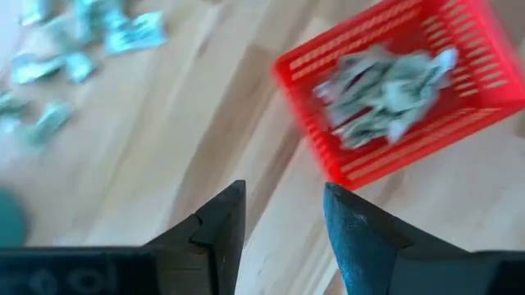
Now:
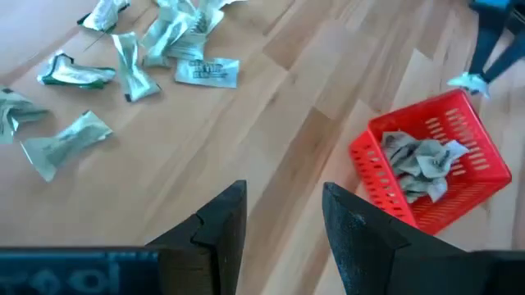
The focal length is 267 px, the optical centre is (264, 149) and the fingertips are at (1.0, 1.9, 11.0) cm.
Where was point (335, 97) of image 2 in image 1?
[280, 22]
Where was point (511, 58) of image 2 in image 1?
out of view
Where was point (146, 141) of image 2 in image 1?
[96, 116]
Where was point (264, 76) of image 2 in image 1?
[193, 20]
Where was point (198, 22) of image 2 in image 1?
out of view
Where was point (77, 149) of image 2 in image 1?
[52, 131]
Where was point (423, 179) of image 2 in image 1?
[389, 114]
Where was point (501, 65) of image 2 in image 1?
out of view
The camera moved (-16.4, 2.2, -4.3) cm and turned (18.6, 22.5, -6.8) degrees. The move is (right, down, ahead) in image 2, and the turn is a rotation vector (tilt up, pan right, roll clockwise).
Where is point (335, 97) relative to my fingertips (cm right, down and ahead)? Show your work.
Same point in image 1: (280, 22)
Lens distortion: small
Without the rotation = (280, 22) rotated by (-18.6, -22.5, 6.8) degrees = (184, 111)
Disparity in x = 184 - 335 = -151 px
Pixels from centre = 184 - 264 = -80 px
Depth = (focal length * move right - pixels from centre * move ahead) / disparity = (267 * (-16.4) - (-80) * (-4.3)) / (-151) = (-4378.8 - 344) / (-151) = -4722.8 / (-151) = 31.3 cm
Right of the camera = (x - centre x) * depth / focal length = (335 - 264) * 31.3 / 267 = 8.3 cm
Down from the camera = (y - centre y) * depth / focal length = (97 - 149) * 31.3 / 267 = -6.1 cm
From the fingertips = (right, down, depth) - fingertips = (8.3, -6.1, 31.3) - (1.0, 1.9, 11.0) = (7.3, -8.0, 20.3) cm
Would the fingertips close on that exact spot? no
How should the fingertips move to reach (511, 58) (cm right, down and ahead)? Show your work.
Same point in image 1: out of view, so can't triangulate
Estimated depth: about 21.7 cm
Right of the camera: about 20.4 cm
Down from the camera: about -7.5 cm
From the fingertips = (right, down, depth) - fingertips = (20.4, -7.5, 21.7) - (1.0, 1.9, 11.0) = (19.4, -9.4, 10.7) cm
Would the fingertips close on that exact spot? no
